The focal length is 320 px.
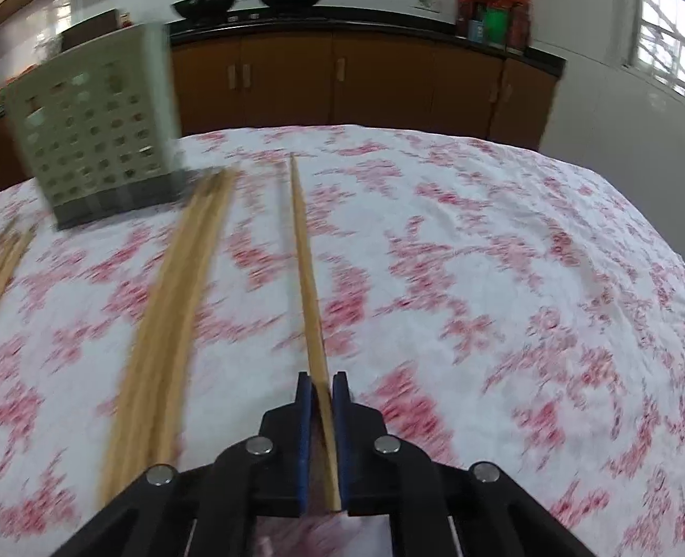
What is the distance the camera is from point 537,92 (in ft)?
4.093

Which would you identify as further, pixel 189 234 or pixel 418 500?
pixel 189 234

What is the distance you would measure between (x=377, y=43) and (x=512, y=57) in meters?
0.677

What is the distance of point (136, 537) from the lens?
0.121 ft

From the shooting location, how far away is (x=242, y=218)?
0.211m

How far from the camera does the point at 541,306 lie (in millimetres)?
172

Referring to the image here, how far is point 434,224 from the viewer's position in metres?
0.224

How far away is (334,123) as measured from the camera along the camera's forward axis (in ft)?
4.334

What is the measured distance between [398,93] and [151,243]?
1379mm

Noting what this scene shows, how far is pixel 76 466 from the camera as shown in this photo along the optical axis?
0.279 ft

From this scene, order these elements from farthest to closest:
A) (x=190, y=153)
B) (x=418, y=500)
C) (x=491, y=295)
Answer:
1. (x=190, y=153)
2. (x=491, y=295)
3. (x=418, y=500)

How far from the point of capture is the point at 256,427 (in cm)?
11.4

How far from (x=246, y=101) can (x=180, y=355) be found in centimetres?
134.5

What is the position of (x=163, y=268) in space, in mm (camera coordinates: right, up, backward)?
(-105, 8, -170)

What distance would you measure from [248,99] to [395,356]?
136.0cm

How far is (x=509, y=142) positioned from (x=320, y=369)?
1.793 metres

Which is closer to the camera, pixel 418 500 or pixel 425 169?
pixel 418 500

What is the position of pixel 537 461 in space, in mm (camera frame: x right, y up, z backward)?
(88, -78, -106)

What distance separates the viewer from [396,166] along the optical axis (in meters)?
0.288

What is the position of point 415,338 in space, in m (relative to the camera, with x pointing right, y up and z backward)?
(0.035, -0.028, -0.150)

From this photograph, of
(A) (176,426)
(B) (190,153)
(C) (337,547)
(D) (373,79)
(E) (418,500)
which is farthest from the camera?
(D) (373,79)

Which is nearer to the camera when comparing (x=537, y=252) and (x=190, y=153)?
(x=537, y=252)

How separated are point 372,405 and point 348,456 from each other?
55 mm
